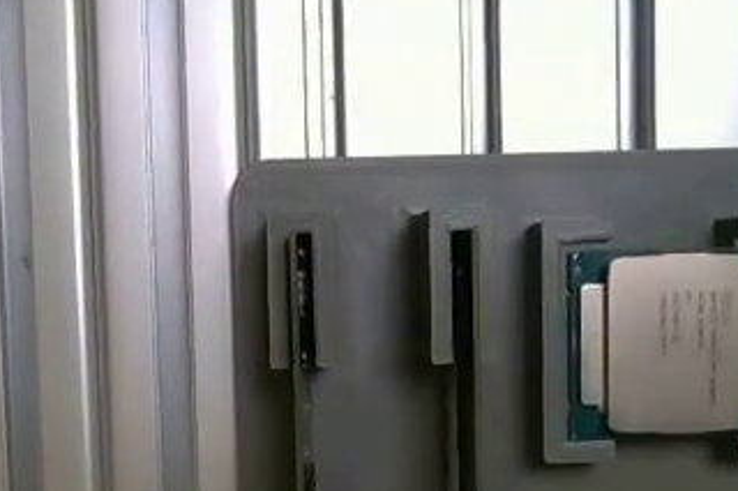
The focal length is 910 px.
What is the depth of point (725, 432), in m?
0.221
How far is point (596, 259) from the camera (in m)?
0.215
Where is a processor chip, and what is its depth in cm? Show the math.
Location: (688, 372)
Opposite edges: (688, 254), (688, 432)
Apparent size = 432 - 254 = 178 px
Physical size: about 4.2 cm
Depth = focal length * physical size / apparent size = 910 * 4.2 / 178 = 21.5 cm
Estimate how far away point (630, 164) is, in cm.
22.6
